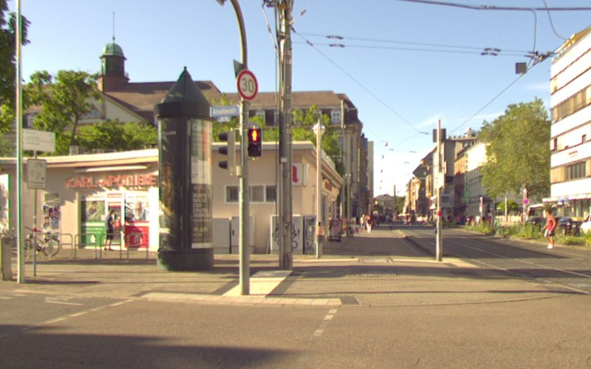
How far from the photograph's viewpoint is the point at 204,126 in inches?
699

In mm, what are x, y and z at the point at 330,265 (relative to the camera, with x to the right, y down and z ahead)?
(956, 2111, 17015)

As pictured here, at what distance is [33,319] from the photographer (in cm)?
927

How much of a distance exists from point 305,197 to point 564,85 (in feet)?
165

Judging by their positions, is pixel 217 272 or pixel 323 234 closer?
pixel 217 272

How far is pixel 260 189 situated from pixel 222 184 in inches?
56.3

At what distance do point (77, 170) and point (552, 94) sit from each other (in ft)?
188

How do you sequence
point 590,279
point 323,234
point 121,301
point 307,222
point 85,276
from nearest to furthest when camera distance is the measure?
point 121,301 → point 590,279 → point 85,276 → point 323,234 → point 307,222

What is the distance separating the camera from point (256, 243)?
2377 centimetres

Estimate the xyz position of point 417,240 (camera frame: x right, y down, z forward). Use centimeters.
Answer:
(628, 282, 3254)

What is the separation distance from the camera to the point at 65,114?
39095 mm

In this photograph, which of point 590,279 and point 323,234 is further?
point 323,234

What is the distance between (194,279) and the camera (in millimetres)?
14762

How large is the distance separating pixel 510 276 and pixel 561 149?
59.0m

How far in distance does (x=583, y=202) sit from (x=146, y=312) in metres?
63.6

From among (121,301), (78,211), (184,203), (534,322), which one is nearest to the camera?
(534,322)

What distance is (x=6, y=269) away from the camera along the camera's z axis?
15786mm

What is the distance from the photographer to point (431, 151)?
798 inches

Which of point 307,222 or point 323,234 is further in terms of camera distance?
point 307,222

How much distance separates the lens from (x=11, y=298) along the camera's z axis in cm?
1196

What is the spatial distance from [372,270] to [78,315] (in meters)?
7.63

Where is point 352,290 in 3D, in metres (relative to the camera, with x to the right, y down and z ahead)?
(1.07, 1.95, 11.95)

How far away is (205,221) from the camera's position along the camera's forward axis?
58.1 ft
